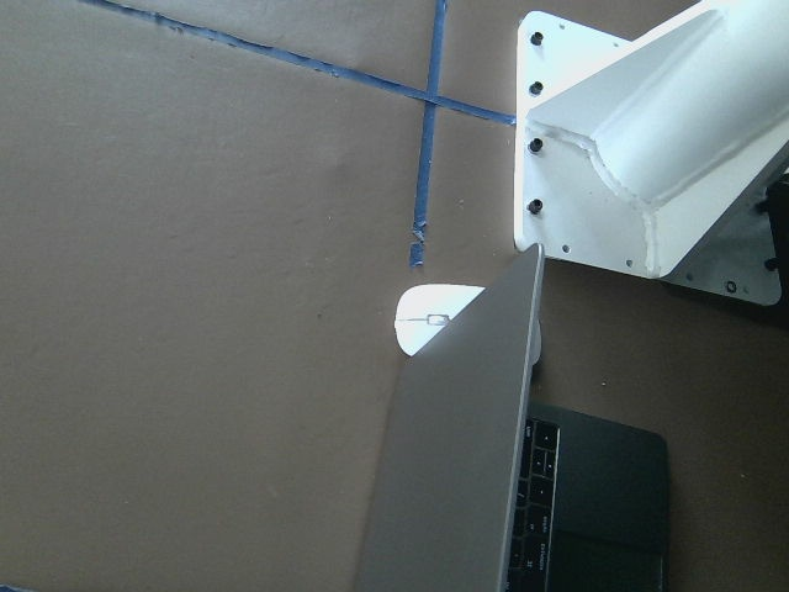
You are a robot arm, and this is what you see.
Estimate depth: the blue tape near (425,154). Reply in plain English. The depth of the blue tape near (425,154) is 46.8 cm.
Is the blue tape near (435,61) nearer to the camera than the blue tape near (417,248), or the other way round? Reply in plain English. Between the blue tape near (417,248) and the blue tape near (435,61), the one that comes first in depth is the blue tape near (417,248).
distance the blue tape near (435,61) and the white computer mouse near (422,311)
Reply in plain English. Between the blue tape near (435,61) and the white computer mouse near (422,311), the distance is 24.2 cm.
